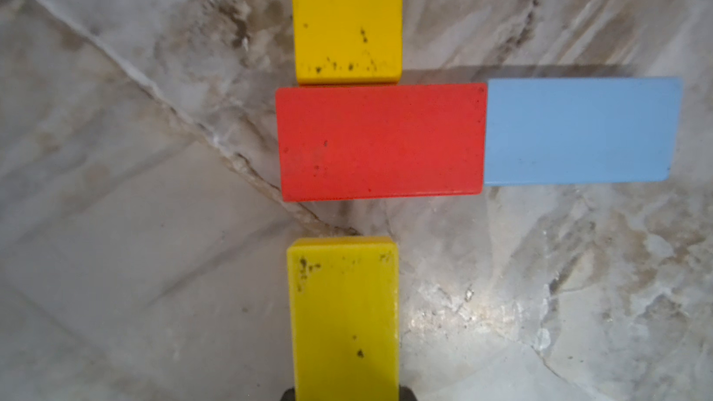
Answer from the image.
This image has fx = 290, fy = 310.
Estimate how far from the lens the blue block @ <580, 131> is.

The depth is 8.7cm.

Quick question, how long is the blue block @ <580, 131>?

Estimated 6.0cm.

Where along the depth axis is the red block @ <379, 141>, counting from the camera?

Its depth is about 8.4cm.

